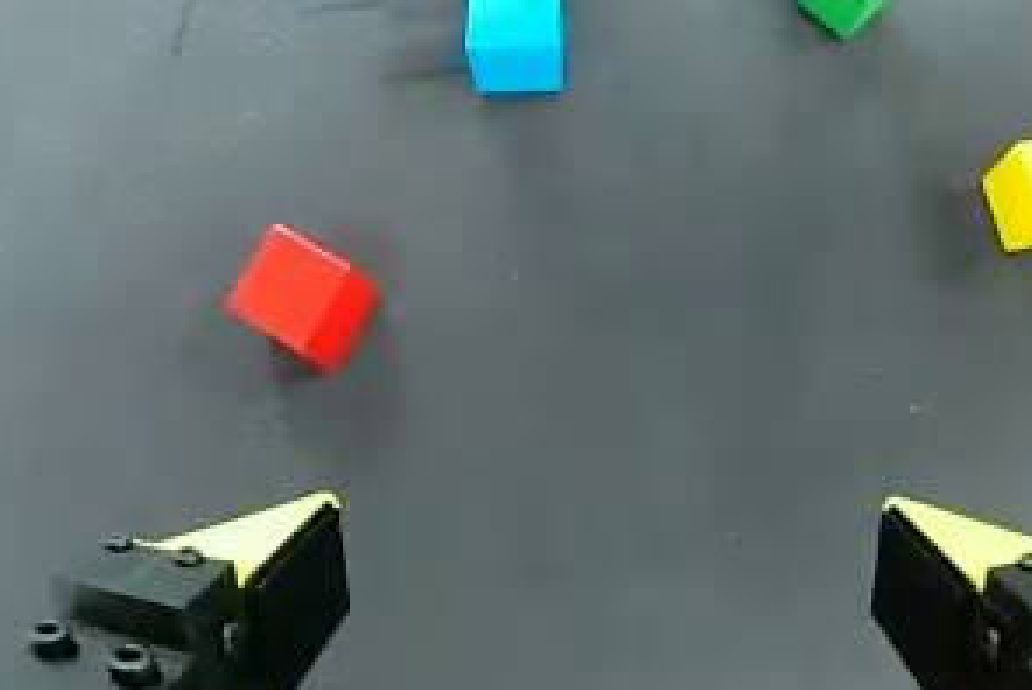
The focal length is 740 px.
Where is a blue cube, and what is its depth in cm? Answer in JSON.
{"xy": [516, 22], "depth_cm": 23.4}
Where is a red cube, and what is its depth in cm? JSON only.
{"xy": [299, 292], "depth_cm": 20.2}
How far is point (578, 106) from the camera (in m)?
0.256
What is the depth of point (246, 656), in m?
0.070
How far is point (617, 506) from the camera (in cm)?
21.1
